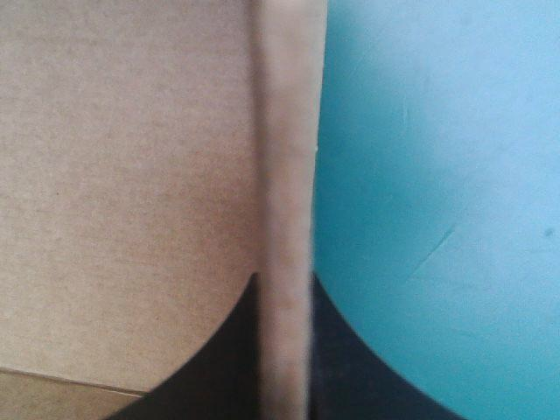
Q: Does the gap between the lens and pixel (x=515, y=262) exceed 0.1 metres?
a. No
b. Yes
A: b
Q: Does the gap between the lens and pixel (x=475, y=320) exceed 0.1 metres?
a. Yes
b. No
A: a
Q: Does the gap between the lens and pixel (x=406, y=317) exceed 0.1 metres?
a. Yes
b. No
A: a
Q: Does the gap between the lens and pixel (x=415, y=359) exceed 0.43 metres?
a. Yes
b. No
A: b
